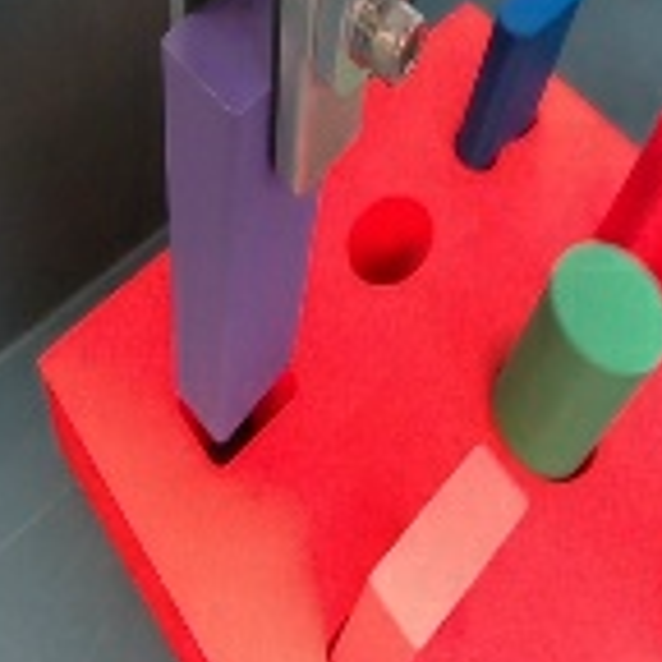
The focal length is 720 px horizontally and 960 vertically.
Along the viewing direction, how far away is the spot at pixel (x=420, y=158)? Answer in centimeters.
28.9 centimeters
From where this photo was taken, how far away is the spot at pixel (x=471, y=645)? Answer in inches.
8.5 inches
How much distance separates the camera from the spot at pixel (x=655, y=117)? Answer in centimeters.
33.7 centimeters
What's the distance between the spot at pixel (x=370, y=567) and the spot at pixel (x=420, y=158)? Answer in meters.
0.127 meters
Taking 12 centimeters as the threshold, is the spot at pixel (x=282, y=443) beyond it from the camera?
yes
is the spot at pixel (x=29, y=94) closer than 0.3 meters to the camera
yes
